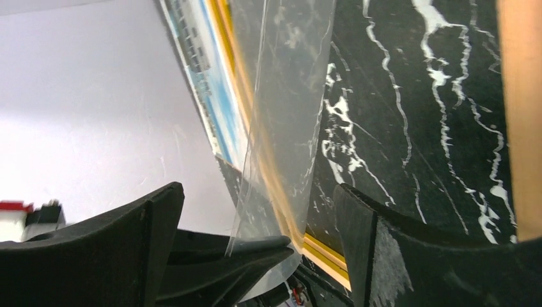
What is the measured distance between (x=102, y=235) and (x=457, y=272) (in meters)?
0.09

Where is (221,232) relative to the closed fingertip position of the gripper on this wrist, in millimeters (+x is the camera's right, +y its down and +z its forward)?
(-145, 215, 697)

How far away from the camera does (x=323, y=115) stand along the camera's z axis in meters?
0.26

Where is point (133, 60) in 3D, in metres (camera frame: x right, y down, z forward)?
(-0.383, -0.267, 0.767)

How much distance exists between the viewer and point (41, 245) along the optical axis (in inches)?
2.42

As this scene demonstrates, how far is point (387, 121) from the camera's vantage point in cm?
19.6

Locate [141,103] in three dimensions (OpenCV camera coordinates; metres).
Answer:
(-0.363, -0.148, 0.771)

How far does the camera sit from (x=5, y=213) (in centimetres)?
14.0

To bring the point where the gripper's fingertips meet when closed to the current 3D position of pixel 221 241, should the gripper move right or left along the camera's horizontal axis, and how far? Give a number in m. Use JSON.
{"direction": "left", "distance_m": 0.032}

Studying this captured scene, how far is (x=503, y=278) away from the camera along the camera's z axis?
0.05 meters

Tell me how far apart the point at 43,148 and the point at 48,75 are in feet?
0.61

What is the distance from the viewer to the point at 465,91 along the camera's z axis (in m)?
0.14

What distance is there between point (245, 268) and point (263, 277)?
24 millimetres

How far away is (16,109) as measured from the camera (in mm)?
667

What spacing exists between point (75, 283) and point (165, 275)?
0.13 metres

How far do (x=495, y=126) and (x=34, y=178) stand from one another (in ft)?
2.90

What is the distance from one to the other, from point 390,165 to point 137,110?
73.8 cm

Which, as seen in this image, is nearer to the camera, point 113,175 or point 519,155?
point 519,155

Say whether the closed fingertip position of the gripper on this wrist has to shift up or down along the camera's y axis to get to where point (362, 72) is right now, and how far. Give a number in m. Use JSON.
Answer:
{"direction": "up", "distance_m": 0.078}

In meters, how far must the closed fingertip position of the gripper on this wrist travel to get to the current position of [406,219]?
0.08

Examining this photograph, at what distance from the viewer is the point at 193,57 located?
588mm

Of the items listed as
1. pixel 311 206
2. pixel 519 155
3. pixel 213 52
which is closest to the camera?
pixel 519 155

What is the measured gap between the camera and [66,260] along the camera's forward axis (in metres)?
0.06

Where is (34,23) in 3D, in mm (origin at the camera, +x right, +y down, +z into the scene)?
(-590, -332, 684)

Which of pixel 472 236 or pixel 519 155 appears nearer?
pixel 519 155

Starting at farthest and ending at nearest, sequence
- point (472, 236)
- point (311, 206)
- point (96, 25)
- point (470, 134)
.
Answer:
1. point (96, 25)
2. point (311, 206)
3. point (472, 236)
4. point (470, 134)

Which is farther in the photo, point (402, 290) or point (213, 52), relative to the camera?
point (213, 52)
